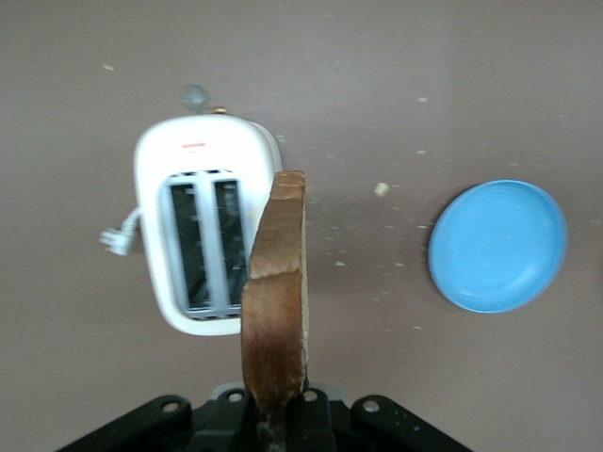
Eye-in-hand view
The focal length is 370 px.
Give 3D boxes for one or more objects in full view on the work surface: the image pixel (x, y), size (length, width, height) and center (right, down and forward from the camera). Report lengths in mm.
1. blue plate: [499, 244]; [197, 192, 21]; [286, 33, 531] mm

